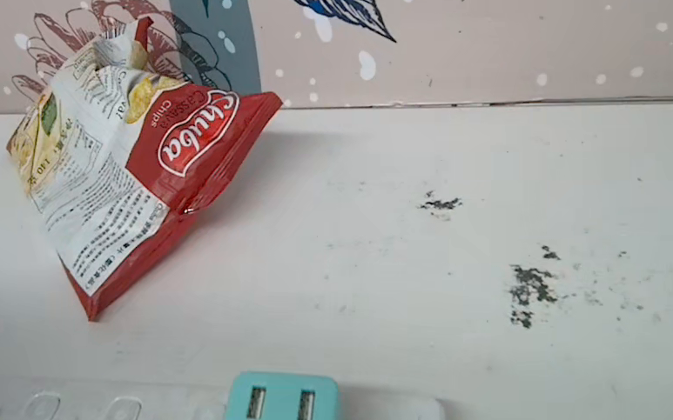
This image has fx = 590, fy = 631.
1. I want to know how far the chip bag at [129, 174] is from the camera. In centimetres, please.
40.4cm
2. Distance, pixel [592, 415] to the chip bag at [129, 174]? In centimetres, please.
30.7cm
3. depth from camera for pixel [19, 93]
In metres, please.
0.661m
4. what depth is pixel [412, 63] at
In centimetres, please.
56.9cm
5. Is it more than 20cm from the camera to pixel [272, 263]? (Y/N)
Y
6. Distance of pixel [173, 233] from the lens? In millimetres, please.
393mm
